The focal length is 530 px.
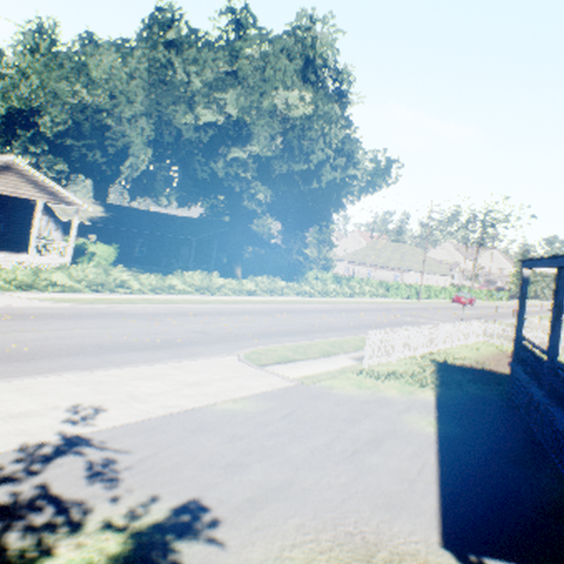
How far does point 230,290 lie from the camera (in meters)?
36.7

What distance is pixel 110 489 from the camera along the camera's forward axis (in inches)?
313

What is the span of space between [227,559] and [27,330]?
1334 centimetres

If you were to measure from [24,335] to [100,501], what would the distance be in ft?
35.3

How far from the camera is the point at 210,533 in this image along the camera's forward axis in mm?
7098

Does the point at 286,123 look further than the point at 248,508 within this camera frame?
Yes

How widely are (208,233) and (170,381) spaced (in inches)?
1533

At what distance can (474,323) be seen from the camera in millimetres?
29155

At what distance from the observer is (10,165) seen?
32051mm

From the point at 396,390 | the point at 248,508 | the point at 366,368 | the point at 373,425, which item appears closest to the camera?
the point at 248,508

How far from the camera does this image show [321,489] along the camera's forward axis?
28.4ft

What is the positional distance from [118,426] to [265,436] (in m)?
2.68

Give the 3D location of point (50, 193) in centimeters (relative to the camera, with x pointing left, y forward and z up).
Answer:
(1419, 3425, 567)

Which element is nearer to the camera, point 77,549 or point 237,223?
point 77,549

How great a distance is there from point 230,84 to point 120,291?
15222 mm

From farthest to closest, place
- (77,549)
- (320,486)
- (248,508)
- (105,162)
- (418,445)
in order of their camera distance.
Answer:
(105,162)
(418,445)
(320,486)
(248,508)
(77,549)

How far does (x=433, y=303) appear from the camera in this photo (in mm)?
59698

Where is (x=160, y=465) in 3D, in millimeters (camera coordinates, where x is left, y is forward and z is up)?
(1837, 8921, -2791)

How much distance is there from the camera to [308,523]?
7589 mm

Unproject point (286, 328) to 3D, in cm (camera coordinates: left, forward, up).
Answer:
(-35, 2548, -206)

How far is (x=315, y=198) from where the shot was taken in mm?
41290

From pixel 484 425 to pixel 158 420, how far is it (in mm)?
7855

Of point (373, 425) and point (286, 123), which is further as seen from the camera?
point (286, 123)
